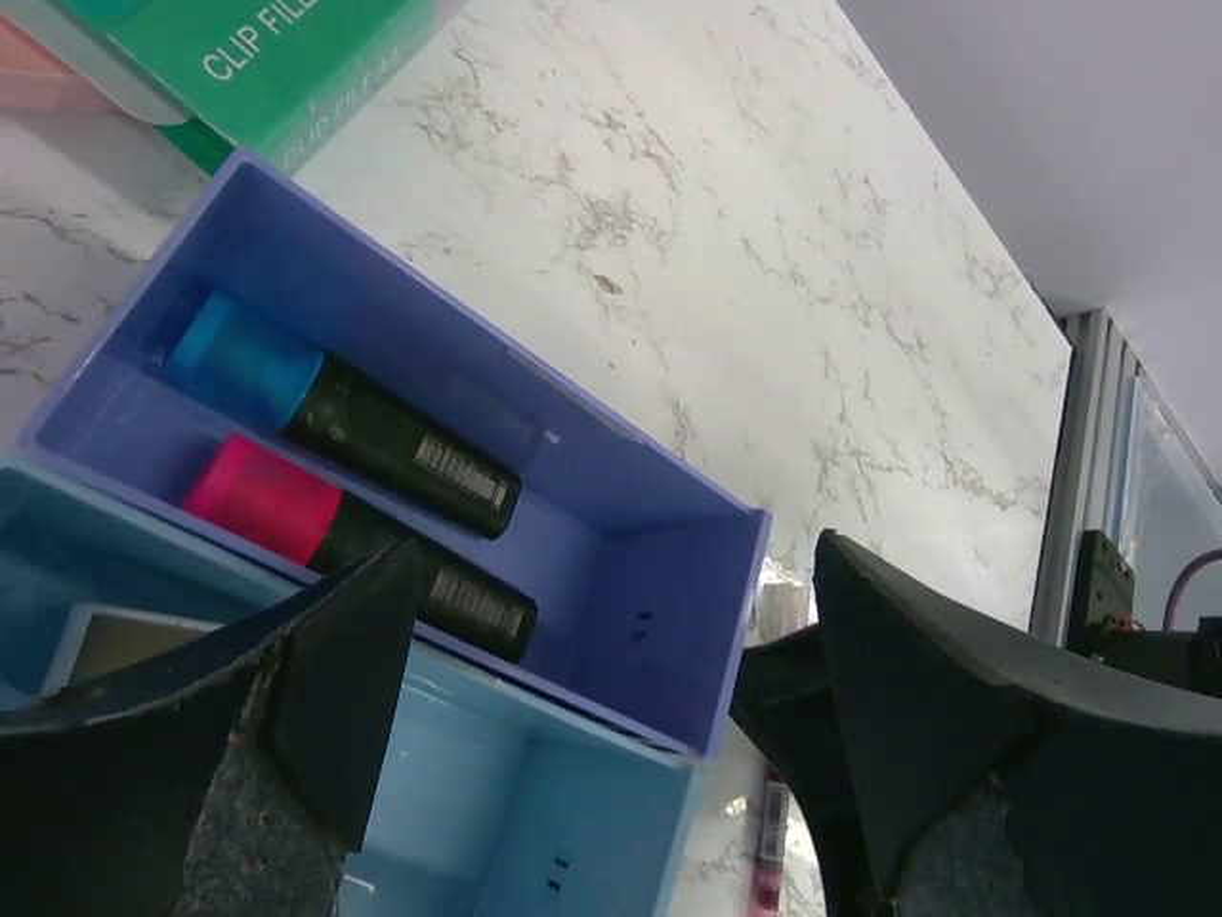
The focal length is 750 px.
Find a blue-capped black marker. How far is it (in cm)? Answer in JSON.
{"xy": [235, 362], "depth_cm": 19.4}
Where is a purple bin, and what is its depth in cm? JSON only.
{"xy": [634, 553], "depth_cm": 26.1}
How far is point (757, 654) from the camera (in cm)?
26.8
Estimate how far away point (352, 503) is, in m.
0.207
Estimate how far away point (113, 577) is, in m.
0.183
